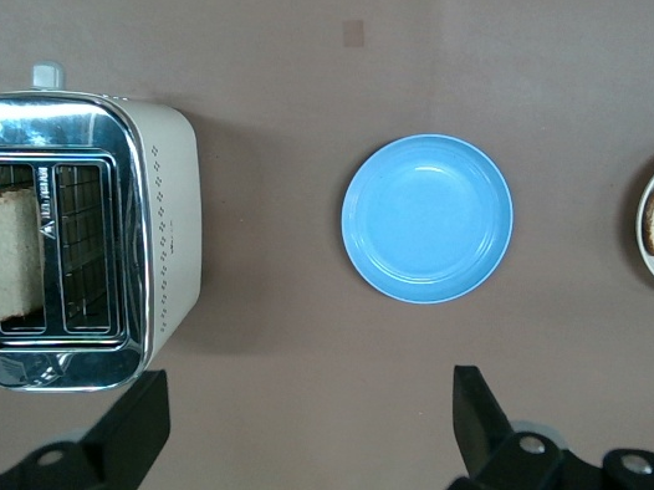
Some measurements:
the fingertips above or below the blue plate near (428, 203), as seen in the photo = below
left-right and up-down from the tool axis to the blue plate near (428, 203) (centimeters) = right 10.8 / up 1.9
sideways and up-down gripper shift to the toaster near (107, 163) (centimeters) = left 17.6 / up 7.0
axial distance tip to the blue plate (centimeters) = 40.6
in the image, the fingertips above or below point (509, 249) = below
